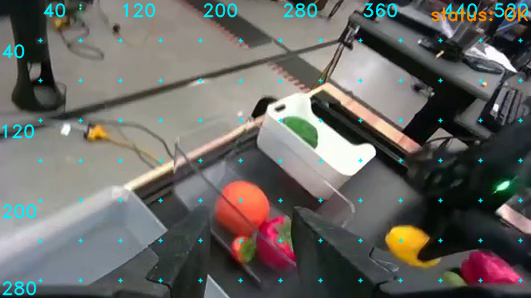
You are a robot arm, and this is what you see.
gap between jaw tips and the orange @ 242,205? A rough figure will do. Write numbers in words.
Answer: Thirty-two centimetres
